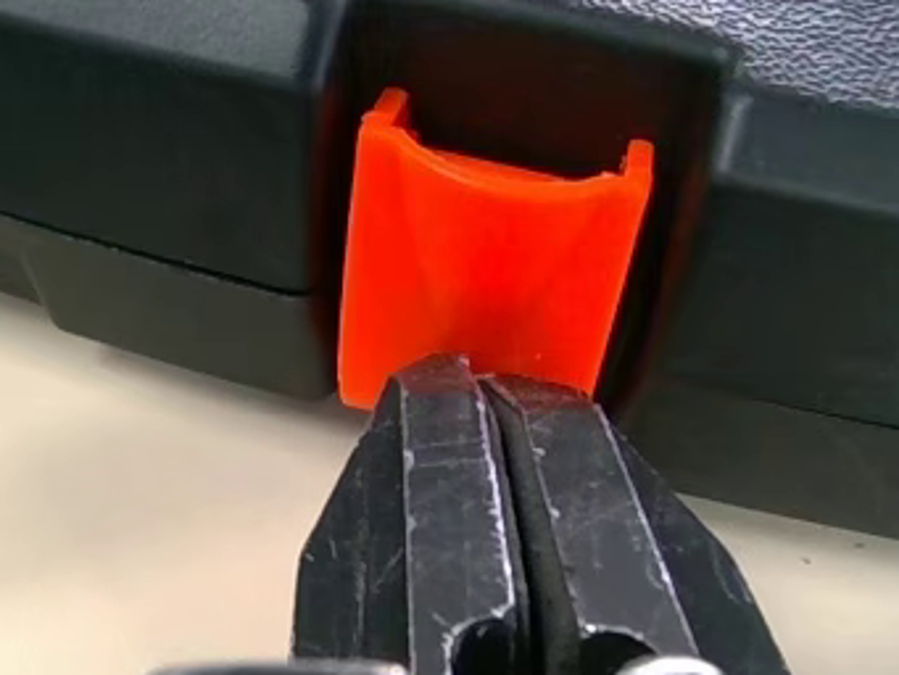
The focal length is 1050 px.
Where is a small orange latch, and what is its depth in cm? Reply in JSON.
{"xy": [496, 264], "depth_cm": 9.9}
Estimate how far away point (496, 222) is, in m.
0.096
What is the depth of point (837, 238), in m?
0.089
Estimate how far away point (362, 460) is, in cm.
7.9
